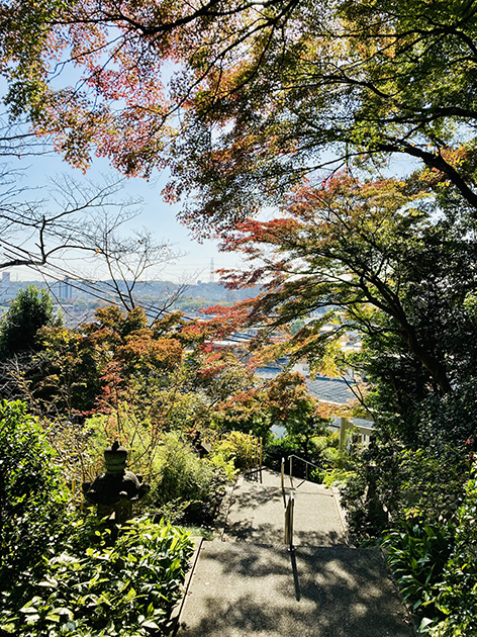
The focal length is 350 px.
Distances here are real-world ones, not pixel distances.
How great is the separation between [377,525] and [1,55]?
6693 mm

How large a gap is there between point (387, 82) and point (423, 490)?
420cm

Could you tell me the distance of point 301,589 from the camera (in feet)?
10.7

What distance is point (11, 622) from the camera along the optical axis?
2085 millimetres

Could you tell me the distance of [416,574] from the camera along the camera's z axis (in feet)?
9.99

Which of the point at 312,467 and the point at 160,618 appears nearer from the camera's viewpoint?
the point at 160,618

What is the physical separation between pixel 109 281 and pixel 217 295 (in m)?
32.9

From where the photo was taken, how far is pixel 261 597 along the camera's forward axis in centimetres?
314

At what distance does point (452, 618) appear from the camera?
2201 mm

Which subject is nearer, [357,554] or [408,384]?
[357,554]

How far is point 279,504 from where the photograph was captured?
637 centimetres

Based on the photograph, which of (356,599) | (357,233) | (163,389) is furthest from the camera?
(163,389)

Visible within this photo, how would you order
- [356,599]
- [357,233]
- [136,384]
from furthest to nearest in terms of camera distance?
[136,384]
[357,233]
[356,599]

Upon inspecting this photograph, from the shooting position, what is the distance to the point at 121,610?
96.7 inches

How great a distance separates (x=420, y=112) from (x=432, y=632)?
4.58 metres

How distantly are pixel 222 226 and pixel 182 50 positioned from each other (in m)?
1.84

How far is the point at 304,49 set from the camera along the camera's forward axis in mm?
3291

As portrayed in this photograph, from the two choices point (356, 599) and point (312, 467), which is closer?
point (356, 599)

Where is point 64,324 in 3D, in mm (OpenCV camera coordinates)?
(-5992, 193, 12228)

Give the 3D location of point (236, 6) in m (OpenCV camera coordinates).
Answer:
(-0.01, -2.51, 2.83)

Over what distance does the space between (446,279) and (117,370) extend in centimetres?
624

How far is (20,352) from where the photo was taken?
1044 centimetres

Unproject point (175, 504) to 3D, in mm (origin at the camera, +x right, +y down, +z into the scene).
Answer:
(-868, 2549, 4895)
